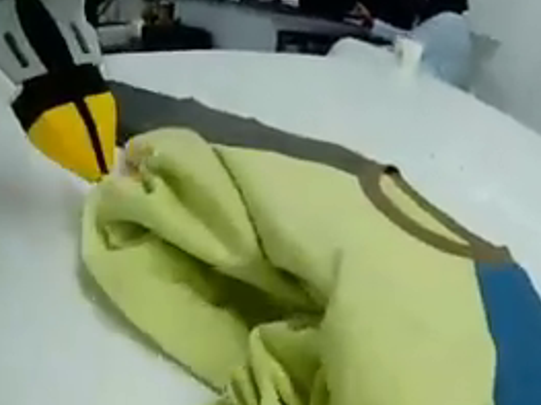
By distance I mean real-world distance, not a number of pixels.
measured distance the spot at pixel 147,321 to the spot at pixel 40,161: 205 mm.
depth at the spot at pixel 480,64: 2094 mm.
the spot at pixel 332,122 vs the spot at pixel 480,344 nearer: The spot at pixel 480,344.
estimated depth of the spot at pixel 40,161: 314 mm.
front-most of the spot at pixel 221,46, the spot at pixel 147,321: The spot at pixel 147,321.
